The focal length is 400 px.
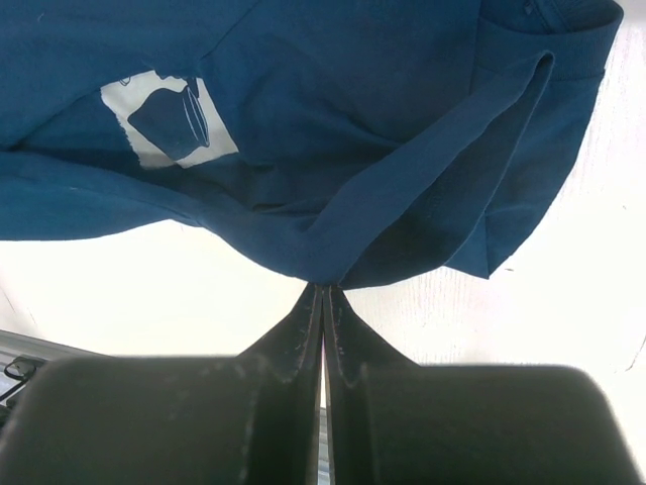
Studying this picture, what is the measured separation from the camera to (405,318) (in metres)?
0.340

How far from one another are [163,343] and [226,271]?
16.6 cm

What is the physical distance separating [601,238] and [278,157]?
0.835 feet

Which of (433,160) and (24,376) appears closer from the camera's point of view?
(433,160)

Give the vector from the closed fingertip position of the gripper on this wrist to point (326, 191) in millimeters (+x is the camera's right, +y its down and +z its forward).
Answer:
(6, -65, 158)

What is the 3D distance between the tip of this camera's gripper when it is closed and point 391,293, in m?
0.197

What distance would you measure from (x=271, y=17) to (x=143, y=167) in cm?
20.5

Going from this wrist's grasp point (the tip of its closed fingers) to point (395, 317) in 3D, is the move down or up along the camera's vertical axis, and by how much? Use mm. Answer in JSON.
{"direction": "down", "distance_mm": 46}

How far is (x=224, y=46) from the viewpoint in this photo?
289mm

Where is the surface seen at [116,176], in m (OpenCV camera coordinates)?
(-0.213, -0.076, 0.386)

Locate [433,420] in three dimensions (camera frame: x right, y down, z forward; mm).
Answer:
(9, 14, 30)

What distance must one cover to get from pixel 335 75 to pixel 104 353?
499mm

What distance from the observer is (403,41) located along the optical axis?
0.808ft

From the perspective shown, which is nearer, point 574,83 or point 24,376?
point 574,83

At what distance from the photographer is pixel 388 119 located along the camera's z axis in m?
0.274

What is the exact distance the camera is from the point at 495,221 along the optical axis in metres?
0.273

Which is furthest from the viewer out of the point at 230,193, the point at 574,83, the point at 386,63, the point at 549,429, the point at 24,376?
the point at 24,376

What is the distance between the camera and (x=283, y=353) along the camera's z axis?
7.5 cm

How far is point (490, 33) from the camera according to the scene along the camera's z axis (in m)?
0.222

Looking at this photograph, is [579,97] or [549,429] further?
[579,97]

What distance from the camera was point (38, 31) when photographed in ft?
1.145

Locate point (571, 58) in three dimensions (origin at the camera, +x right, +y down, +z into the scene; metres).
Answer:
(0.145, -0.110, 0.209)

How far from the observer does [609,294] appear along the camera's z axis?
272 millimetres

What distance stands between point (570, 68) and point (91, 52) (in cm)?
38.6

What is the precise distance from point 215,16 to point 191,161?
0.424ft

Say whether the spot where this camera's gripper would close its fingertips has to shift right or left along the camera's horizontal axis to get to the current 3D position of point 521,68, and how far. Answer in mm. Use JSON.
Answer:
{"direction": "right", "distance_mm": 118}

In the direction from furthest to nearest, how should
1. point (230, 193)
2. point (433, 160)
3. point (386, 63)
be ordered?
point (230, 193) > point (386, 63) > point (433, 160)
